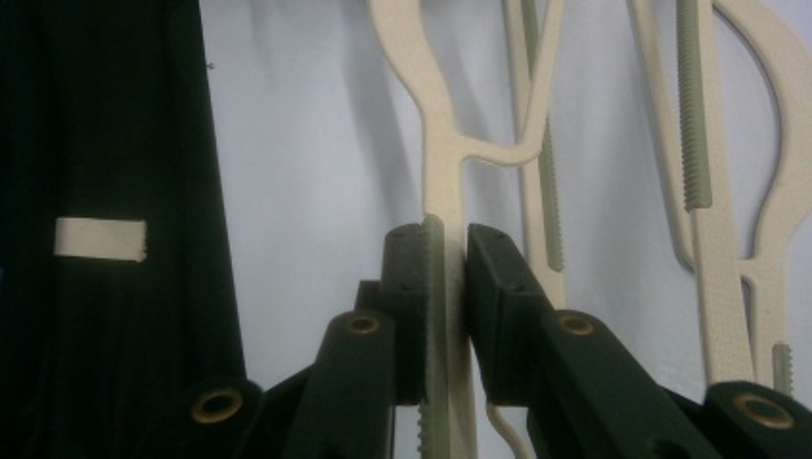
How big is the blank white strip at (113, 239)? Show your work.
Real size ≈ 4.5 cm
Edge pixels: (57, 236), (145, 241)
Size in the image = √((145 - 57)² + (241 - 236)²) = 88 px
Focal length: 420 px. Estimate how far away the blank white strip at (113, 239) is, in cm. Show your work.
Depth = focal length × real size / size in the image = 420 × 4.5 / 88 = 21.5 cm
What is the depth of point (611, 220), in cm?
15.7
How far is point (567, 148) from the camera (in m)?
0.17
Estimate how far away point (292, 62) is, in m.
0.18
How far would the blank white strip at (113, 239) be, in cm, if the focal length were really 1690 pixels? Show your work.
Depth = focal length × real size / size in the image = 1690 × 4.5 / 88 = 86.4 cm
